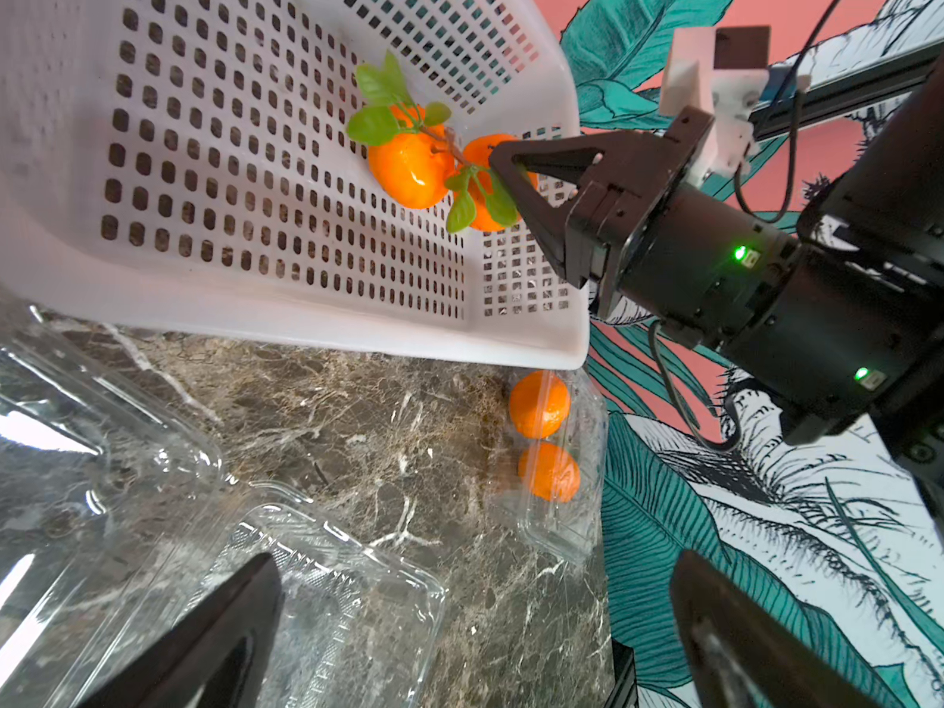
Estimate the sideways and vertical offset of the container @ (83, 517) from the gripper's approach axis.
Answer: Aligning the claw with the container @ (83, 517) in the tool frame takes 16.0cm to the left and 4.6cm down.
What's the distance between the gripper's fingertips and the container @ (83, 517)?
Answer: The Euclidean distance from the gripper fingertips to the container @ (83, 517) is 17.6cm.
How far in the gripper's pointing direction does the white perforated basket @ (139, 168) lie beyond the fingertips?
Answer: The fingertips would draw level with the white perforated basket @ (139, 168) after a forward move of 14.0cm.
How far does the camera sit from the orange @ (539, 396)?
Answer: Measured from the camera, the orange @ (539, 396) is 37.2cm away.
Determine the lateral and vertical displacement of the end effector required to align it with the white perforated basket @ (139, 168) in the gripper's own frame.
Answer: Centering the claw on the white perforated basket @ (139, 168) means moving it 15.6cm to the left and 7.3cm up.
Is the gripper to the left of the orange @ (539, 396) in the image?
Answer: yep
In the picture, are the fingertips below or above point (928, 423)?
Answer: In the picture, the fingertips are below point (928, 423).
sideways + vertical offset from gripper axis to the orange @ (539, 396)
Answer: The alignment correction needed for the orange @ (539, 396) in gripper coordinates is 6.3cm to the right and 11.9cm down.
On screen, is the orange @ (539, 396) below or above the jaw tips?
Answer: In the camera image, the orange @ (539, 396) is above the jaw tips.
